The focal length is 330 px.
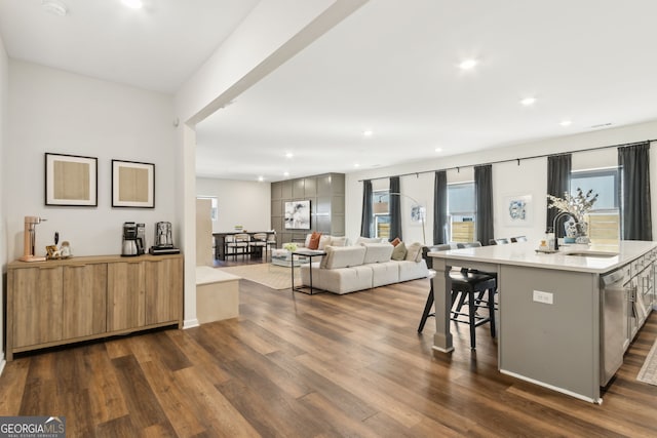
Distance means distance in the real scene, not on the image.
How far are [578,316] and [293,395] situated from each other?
6.70 feet

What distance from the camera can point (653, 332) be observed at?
361cm

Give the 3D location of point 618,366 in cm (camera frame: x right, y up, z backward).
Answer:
(233, -119, -267)

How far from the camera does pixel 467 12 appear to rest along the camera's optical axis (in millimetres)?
2457

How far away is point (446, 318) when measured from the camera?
10.2 ft

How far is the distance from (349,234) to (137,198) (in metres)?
7.45

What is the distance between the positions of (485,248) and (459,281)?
647 mm

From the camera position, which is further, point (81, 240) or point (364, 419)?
point (81, 240)

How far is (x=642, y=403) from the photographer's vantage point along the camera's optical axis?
223cm

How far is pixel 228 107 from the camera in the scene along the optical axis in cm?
452

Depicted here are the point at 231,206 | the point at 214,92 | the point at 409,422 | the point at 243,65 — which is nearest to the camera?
the point at 409,422

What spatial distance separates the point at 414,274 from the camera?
6.77 meters

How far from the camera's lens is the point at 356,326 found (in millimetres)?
3873

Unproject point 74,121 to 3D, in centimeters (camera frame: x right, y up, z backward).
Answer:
(-270, 104, -353)

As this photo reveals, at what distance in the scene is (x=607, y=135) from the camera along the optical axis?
561 centimetres

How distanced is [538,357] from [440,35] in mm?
2644

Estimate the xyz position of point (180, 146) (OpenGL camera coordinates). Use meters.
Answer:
(-1.75, 0.86, -3.93)

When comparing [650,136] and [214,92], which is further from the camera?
[650,136]

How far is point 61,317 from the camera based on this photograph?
10.2ft

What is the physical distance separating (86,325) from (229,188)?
9.42 meters

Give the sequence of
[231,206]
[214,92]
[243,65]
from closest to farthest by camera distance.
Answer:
1. [243,65]
2. [214,92]
3. [231,206]

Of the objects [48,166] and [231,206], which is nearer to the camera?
[48,166]

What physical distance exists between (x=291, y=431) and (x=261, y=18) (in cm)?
274
